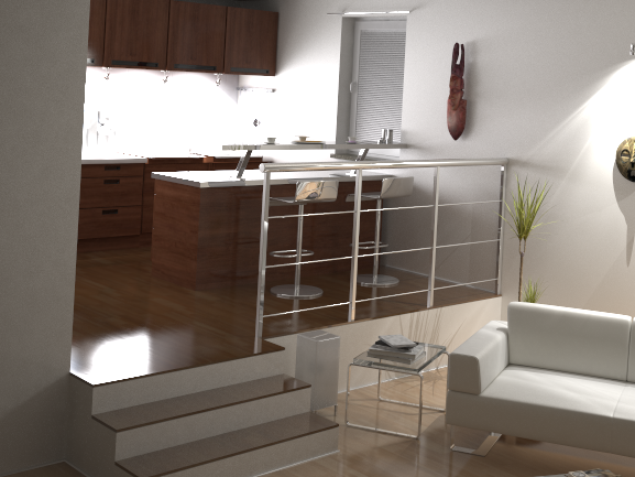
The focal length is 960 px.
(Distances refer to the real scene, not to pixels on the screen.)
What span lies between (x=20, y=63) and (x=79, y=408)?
5.77ft

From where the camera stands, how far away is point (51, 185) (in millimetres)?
4989

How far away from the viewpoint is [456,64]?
7.53 meters

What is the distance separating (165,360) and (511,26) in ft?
11.9

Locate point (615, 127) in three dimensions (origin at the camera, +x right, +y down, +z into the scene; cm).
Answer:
(208, -76, 657)

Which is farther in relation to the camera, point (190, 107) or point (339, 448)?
point (190, 107)

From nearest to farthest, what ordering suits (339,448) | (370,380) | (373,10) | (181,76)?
(339,448) < (370,380) < (373,10) < (181,76)

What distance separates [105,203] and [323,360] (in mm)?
3343

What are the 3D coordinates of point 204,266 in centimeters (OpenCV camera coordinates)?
(-82, 18, 723)

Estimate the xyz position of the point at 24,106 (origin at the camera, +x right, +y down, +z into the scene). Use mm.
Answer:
(-1439, -656, 4826)

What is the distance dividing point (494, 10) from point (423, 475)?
146 inches

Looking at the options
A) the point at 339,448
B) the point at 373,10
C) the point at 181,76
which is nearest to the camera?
the point at 339,448

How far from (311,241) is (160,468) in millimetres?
3263

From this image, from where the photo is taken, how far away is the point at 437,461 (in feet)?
17.8

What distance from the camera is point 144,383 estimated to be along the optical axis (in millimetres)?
5248

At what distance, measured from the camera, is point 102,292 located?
7.06 metres

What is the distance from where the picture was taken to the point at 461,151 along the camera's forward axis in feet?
25.2

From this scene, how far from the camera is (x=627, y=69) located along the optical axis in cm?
645

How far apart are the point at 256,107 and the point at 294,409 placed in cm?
464

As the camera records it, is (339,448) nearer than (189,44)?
Yes

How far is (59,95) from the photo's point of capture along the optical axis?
4.93 metres

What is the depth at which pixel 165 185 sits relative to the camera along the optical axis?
746cm

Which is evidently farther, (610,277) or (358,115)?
(358,115)
